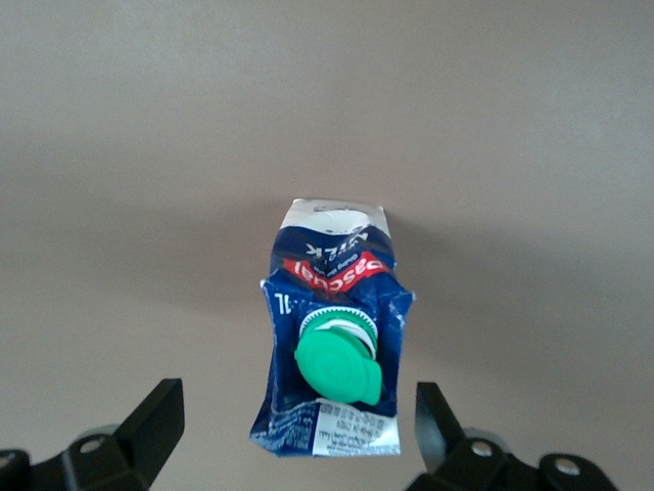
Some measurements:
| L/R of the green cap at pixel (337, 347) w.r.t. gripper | right |
